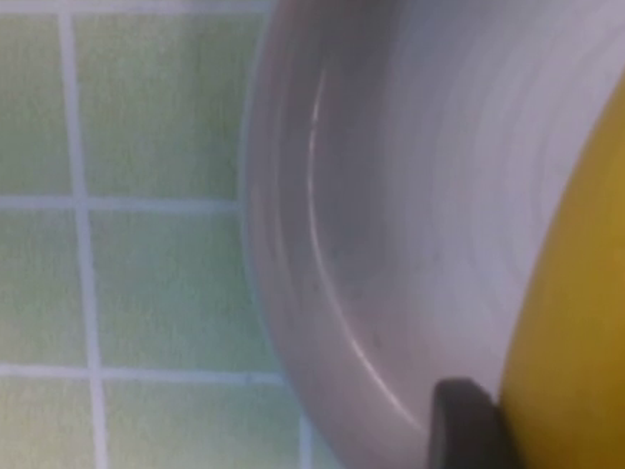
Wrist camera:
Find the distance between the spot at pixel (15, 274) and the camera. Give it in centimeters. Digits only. 19.6
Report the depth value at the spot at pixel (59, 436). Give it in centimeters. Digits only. 20.5
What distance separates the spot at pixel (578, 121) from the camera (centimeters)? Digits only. 17.9
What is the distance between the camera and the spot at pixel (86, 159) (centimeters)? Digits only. 19.0
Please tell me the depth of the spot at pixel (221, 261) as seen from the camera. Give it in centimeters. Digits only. 19.3
